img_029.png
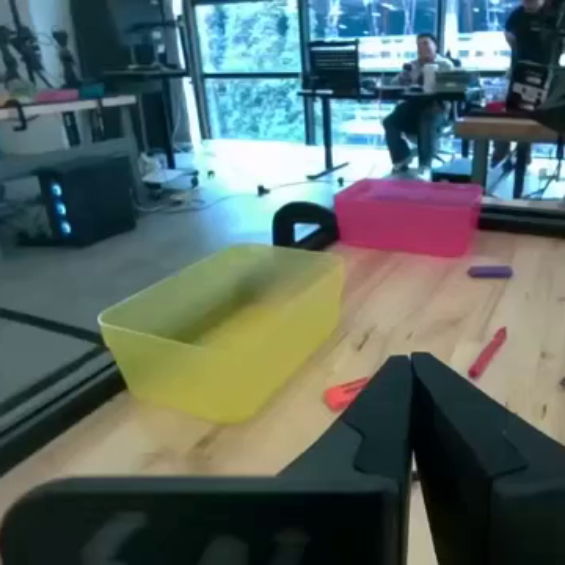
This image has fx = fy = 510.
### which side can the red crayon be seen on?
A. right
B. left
A.

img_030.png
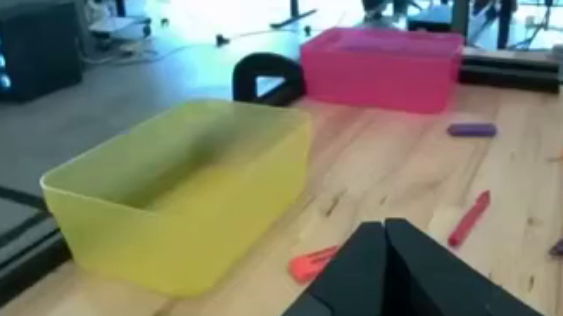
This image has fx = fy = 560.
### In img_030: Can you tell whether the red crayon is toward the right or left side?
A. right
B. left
A.

